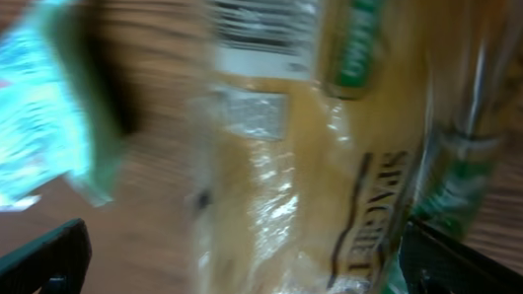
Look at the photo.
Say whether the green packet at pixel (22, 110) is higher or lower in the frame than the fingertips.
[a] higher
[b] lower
[a]
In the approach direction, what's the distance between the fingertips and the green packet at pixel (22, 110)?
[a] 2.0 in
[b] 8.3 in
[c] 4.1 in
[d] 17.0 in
[a]
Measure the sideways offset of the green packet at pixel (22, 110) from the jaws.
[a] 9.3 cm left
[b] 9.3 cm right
[a]
